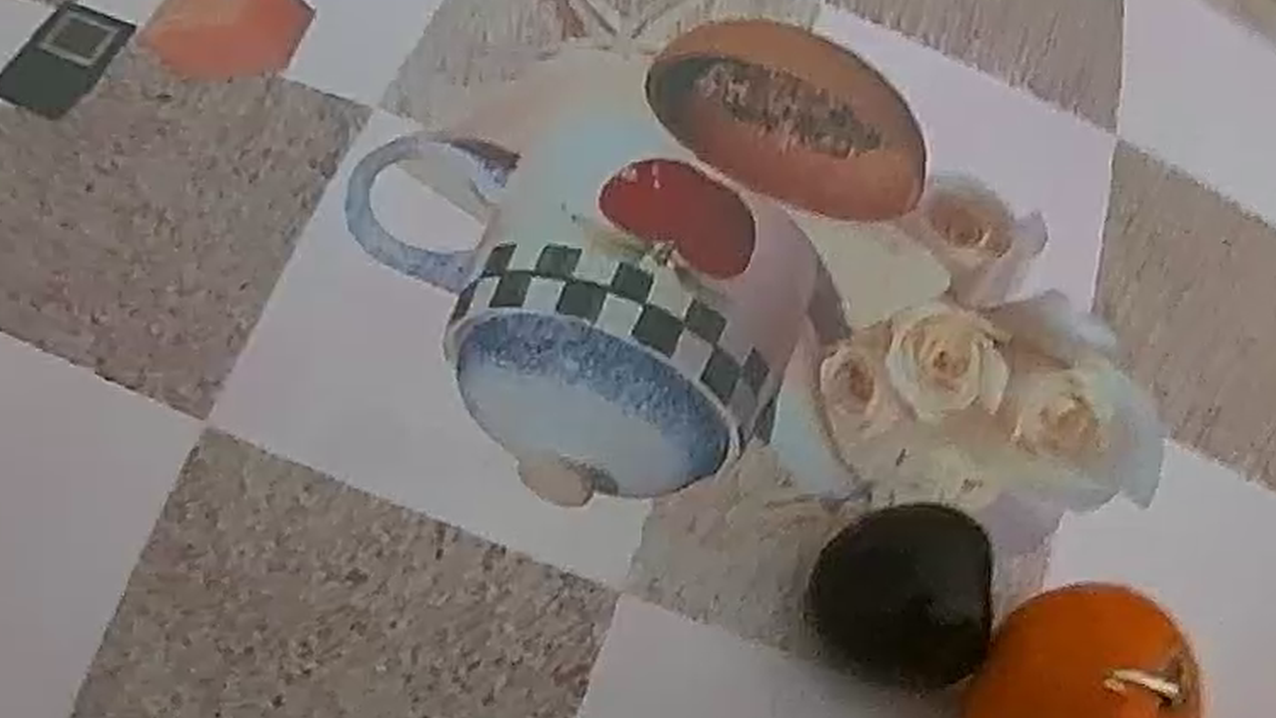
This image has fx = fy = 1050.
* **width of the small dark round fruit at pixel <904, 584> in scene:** 2.5cm.
